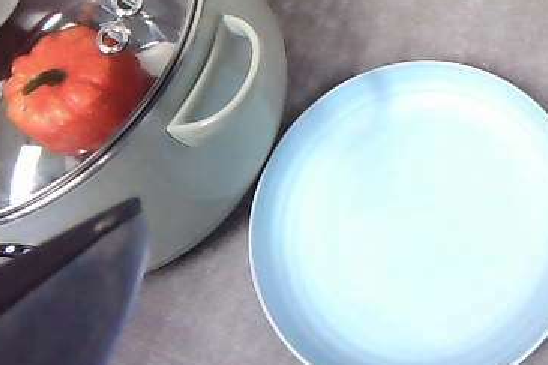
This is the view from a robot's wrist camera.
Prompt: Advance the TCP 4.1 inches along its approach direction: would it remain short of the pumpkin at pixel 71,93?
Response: Yes

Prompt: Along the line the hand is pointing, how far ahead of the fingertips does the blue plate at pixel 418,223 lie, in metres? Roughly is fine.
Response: Estimated 0.24 metres.

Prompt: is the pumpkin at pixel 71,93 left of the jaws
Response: Yes

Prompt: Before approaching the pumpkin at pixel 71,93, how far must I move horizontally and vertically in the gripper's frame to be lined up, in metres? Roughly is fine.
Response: To center the pumpkin at pixel 71,93 on the tool axis, the gripper moves 0.18 metres to the left and 0.08 metres down.

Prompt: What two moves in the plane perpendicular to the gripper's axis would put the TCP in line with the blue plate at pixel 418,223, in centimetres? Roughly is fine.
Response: The gripper should go 3 centimetres to the right and 15 centimetres down.

